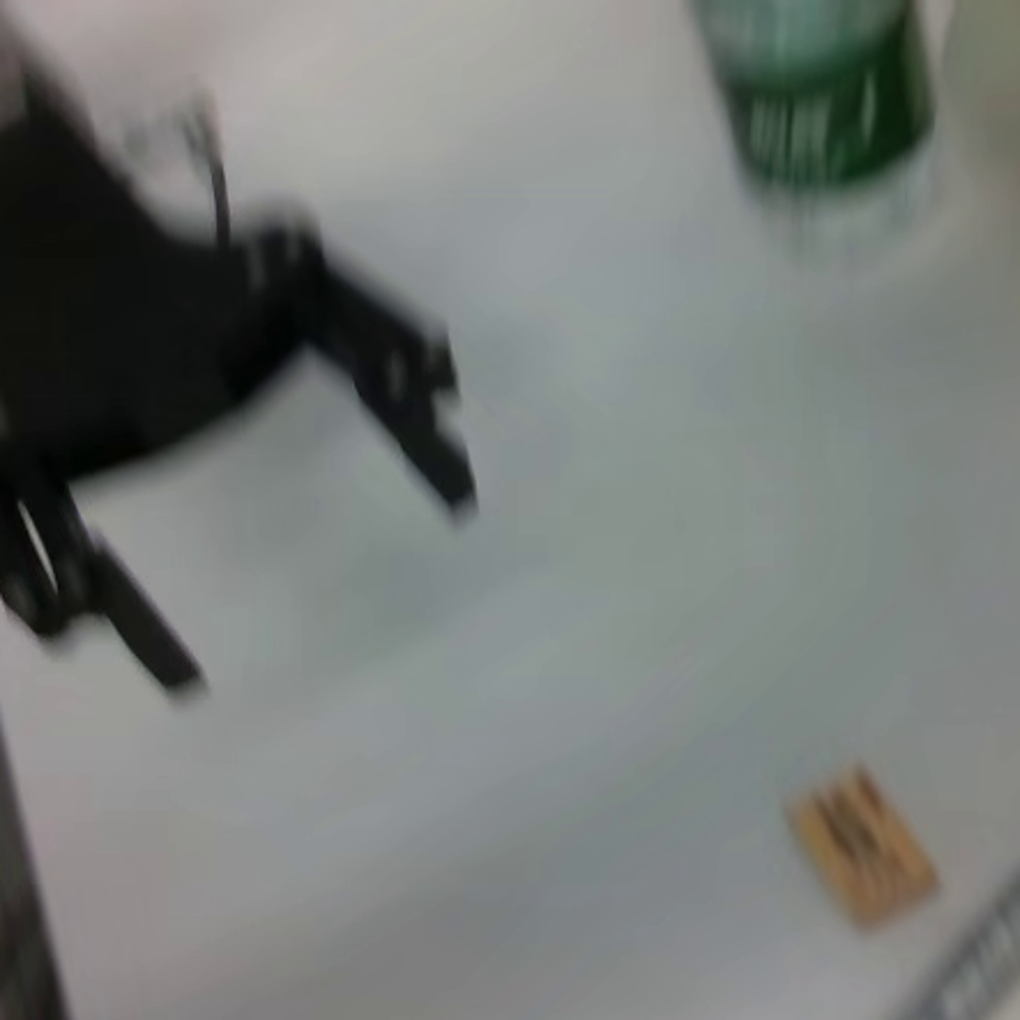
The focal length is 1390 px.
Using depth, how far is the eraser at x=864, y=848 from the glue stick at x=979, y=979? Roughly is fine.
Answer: approx. 4 cm
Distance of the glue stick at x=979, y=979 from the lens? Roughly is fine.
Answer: approx. 30 cm
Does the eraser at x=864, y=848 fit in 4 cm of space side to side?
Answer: yes
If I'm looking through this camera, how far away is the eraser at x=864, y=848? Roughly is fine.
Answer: approx. 32 cm
